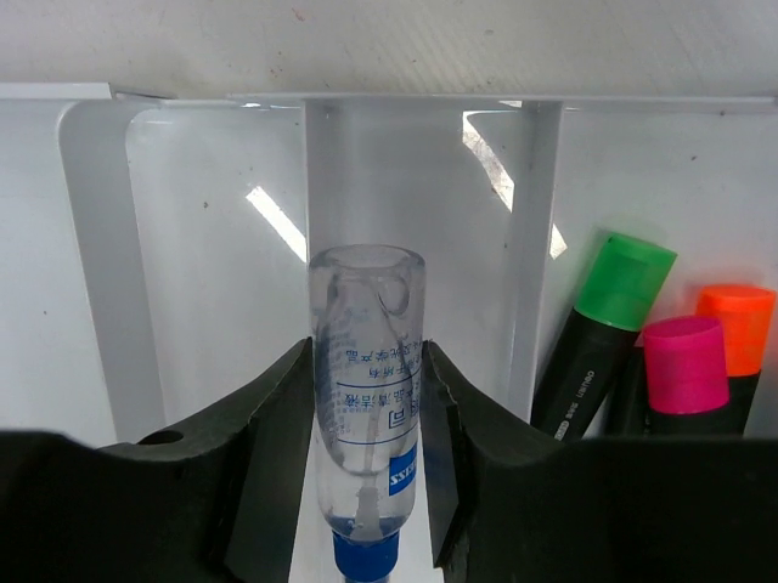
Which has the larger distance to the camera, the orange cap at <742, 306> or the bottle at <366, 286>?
the orange cap
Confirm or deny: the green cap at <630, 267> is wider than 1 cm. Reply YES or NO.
YES
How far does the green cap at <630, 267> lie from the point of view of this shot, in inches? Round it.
approx. 7 in
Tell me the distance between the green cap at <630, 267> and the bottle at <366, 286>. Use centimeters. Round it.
approx. 11 cm
